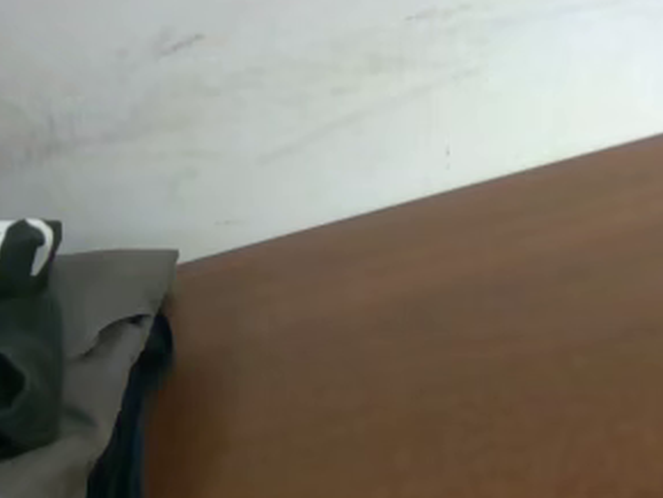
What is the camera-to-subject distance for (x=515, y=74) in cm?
59.6

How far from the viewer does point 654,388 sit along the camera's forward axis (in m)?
0.351

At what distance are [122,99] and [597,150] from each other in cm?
38.6

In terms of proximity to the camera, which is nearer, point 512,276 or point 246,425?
point 246,425

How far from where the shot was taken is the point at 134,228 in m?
0.619

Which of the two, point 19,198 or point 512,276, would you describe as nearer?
point 512,276

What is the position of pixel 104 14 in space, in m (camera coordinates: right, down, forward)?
(-0.160, -0.165, 0.549)

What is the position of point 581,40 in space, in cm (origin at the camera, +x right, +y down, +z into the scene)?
(19.9, -16.6, 58.9)

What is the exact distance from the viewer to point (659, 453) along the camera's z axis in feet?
1.032

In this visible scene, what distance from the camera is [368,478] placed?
1.142 feet

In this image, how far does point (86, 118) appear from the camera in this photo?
579mm

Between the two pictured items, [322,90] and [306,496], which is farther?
[322,90]

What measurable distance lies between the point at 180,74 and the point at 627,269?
349mm

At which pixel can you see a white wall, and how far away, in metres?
[336, 37], 0.572 metres

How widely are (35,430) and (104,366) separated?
0.059m

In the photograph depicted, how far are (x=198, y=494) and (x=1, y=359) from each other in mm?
114

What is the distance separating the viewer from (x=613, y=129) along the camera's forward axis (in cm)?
62.5

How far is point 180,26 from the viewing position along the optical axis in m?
0.557
